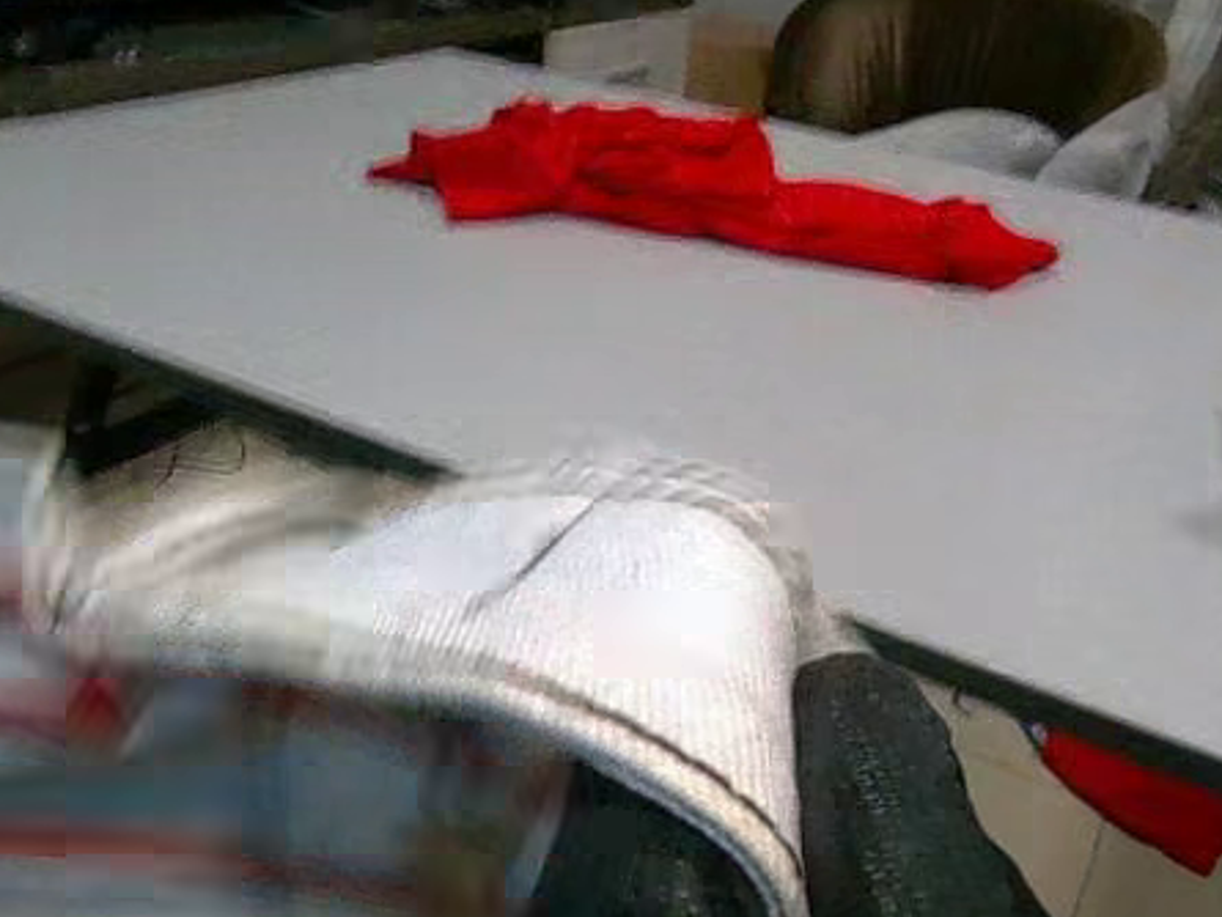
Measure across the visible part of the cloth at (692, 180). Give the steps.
True span ≈ 38.0 cm
Endpoints: (411, 144), (997, 219)
Span in the image = √((997 - 411)² + (219 - 144)²) = 591 px
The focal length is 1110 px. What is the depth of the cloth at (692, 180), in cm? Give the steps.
Distance = focal length × true span / span in the image = 1110 × 38.0 / 591 = 71.4 cm
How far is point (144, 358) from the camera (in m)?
0.482
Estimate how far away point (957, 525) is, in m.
0.421
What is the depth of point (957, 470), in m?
0.458
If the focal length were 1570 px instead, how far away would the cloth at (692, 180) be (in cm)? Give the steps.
Distance = focal length × true span / span in the image = 1570 × 38.0 / 591 = 100.9 cm
